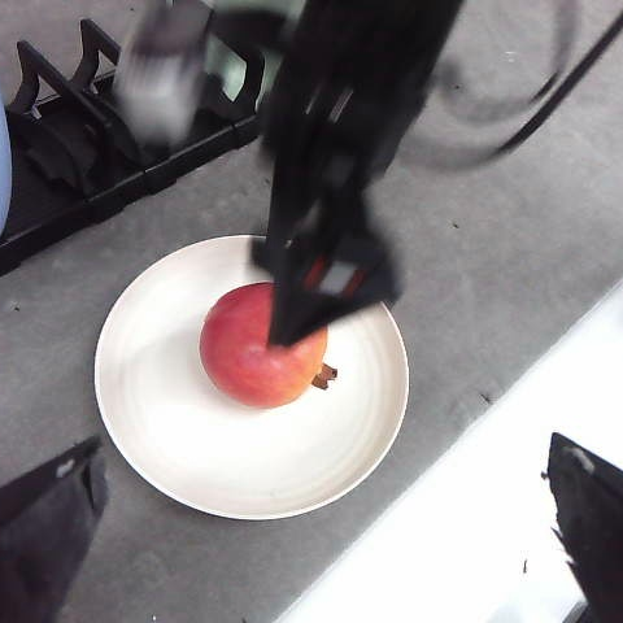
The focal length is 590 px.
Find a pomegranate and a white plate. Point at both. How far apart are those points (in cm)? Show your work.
Pomegranate: pixel (261, 375), depth ≈ 34.3 cm
White plate: pixel (223, 457), depth ≈ 36.9 cm
Offset in the image plane ≈ 6.0 cm
Depth offset = 36.9 − 34.3 = 2.6 cm
Straight-line distance = √(offset in the image plane² + depth offset²) = √(6.0² + 2.6²) = 6.5 cm
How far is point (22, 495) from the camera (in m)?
0.084
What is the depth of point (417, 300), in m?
0.465
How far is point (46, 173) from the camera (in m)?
0.439
